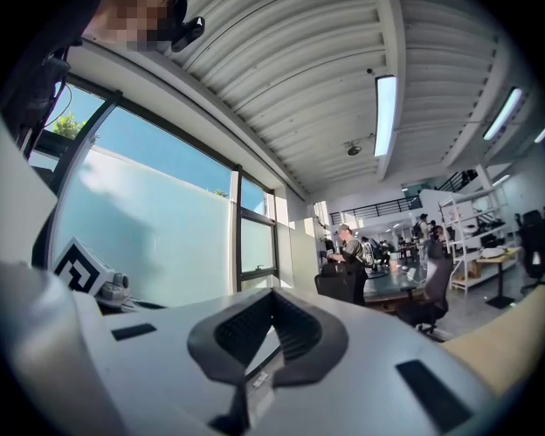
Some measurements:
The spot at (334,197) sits 9.7 feet from the camera.
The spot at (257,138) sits 5.2 feet from the camera.
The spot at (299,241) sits 6.6 feet from the camera.
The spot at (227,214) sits 5.1 feet from the camera.
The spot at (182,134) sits 3.6 feet from the camera.
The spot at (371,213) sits 17.4 feet from the camera.
